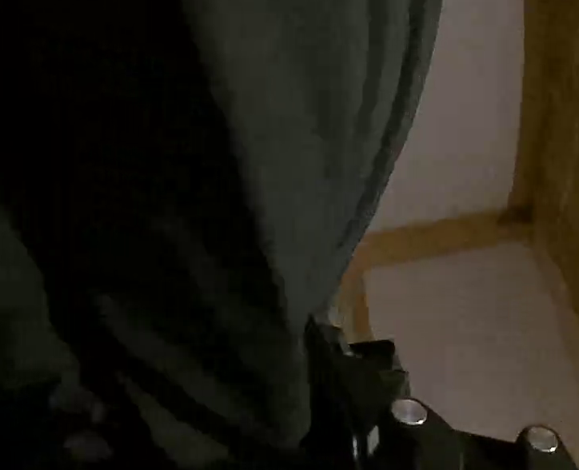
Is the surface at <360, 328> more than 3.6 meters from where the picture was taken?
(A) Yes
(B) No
(B) No

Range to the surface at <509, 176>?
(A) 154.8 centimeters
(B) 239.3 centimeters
(A) 154.8 centimeters

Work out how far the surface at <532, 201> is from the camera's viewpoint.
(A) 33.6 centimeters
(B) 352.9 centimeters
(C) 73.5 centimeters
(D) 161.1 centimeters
(D) 161.1 centimeters

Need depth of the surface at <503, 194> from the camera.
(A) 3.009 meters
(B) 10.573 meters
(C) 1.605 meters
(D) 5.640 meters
(C) 1.605 meters

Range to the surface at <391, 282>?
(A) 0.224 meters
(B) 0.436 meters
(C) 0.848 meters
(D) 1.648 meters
(D) 1.648 meters

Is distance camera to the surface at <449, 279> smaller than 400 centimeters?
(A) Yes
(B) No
(A) Yes

